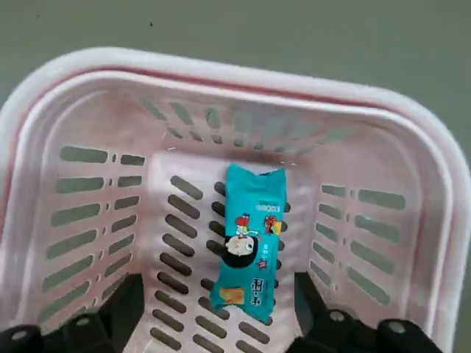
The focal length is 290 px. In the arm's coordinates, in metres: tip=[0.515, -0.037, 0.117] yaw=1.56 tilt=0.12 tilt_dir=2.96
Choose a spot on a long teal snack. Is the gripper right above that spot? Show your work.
Long teal snack: pixel (252, 243)
Spot straight below the gripper: (224, 244)
Offset right in the image ≈ 0.023 m
Offset up in the image ≈ 0.001 m
Image right, in the arm's axes = (cos(yaw), sin(yaw)) = (cos(1.56), sin(1.56)) = (0.011, 1.000)
Image up, in the arm's axes = (-sin(yaw), cos(yaw)) = (-1.000, 0.011)
Move = offset right · image right + offset up · image up = 0.023 · (0.011, 1.000) + 0.001 · (-1.000, 0.011) = (-0.001, 0.023) m
New position = tip + move = (0.515, -0.037) + (-0.001, 0.023) = (0.514, -0.014) m
Distance to move = √((-0.001)² + 0.023²) = 0.023 m
Lined up (within 0.02 m)? 0.023 ≥ 0.02, so no
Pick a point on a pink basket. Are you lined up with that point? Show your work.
Pink basket: pixel (422, 125)
Spot straight below the gripper: (224, 244)
Offset right in the image ≈ 0.084 m
Offset up in the image ≈ 0.076 m
Image right, in the arm's axes = (cos(yaw), sin(yaw)) = (cos(1.56), sin(1.56)) = (0.011, 1.000)
Image up, in the arm's axes = (-sin(yaw), cos(yaw)) = (-1.000, 0.011)
Move = offset right · image right + offset up · image up = 0.084 · (0.011, 1.000) + 0.076 · (-1.000, 0.011) = (-0.075, 0.085) m
New position = tip + move = (0.515, -0.037) + (-0.075, 0.085) = (0.440, 0.048) m
Distance to move = √((-0.075)² + 0.085²) = 0.113 m
Lined up (within 0.02 m)? 0.113 ≥ 0.02, so no
